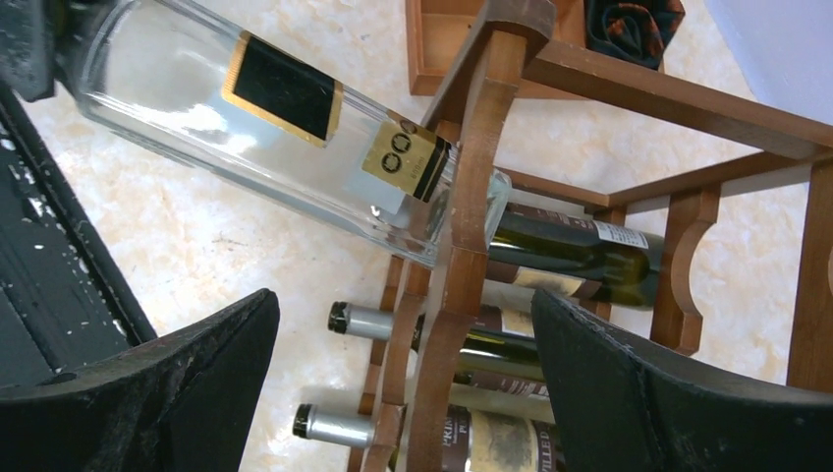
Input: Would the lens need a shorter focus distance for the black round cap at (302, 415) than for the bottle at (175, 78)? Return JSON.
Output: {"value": "no"}
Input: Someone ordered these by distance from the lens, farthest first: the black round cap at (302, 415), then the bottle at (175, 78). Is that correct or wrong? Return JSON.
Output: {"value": "correct"}
